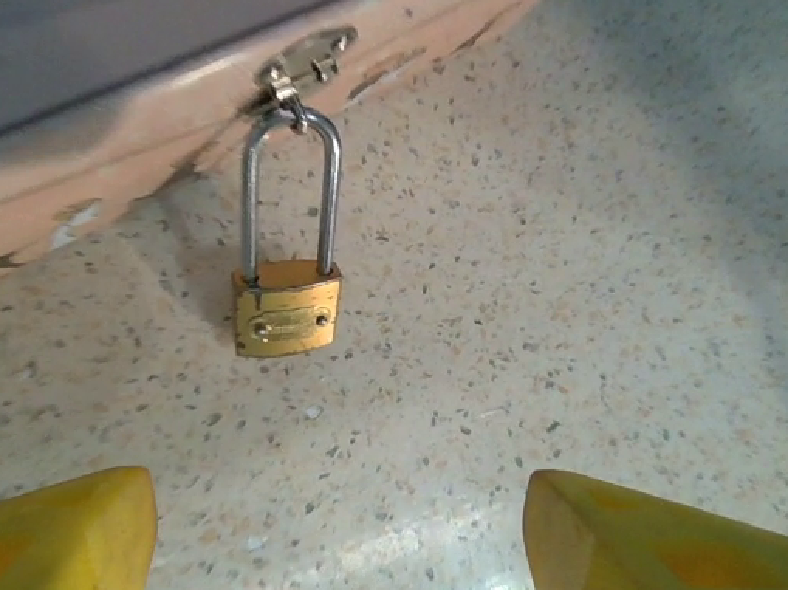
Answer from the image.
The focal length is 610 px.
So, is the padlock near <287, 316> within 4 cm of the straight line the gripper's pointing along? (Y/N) Y
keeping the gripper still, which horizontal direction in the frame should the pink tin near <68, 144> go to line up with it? right
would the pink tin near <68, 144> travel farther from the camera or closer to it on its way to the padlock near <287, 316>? farther
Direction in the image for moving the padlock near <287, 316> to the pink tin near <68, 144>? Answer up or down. up
